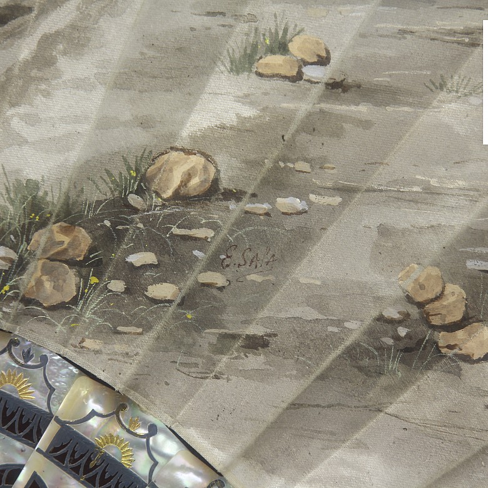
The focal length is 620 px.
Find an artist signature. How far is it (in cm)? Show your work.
Location: (248, 258)
Edges: (221, 256), (277, 258)
Size in the image = sqrt((277 - 221)**2 + (258 - 256)**2) = 56 px
Physical size ~ 1.0 cm
Depth = focal length * physical size / size in the image = 620 * 1.0 / 56 = 11.1 cm
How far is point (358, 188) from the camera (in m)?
0.109
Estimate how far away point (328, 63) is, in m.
0.107
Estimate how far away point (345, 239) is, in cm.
10.9
